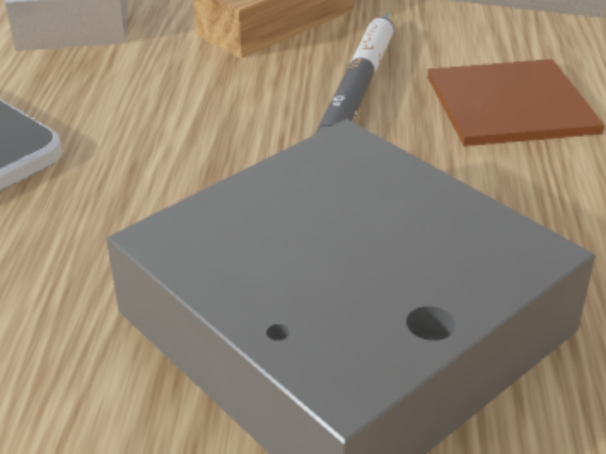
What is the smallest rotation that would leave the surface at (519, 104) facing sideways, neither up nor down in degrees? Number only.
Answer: 90
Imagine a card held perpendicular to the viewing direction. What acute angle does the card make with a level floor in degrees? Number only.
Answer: 52
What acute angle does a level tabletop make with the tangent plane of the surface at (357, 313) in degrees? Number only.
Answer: 0
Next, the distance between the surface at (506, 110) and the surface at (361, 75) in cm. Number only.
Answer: 5.6
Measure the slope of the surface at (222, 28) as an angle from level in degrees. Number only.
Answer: 90
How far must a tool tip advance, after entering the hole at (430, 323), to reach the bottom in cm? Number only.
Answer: 0.9
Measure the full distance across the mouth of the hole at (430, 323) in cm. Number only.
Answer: 1.2
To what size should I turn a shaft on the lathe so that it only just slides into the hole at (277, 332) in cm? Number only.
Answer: 0.6
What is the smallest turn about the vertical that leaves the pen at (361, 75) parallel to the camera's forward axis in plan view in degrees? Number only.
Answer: 16
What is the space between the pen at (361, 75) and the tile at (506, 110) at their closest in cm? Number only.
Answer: 2.0
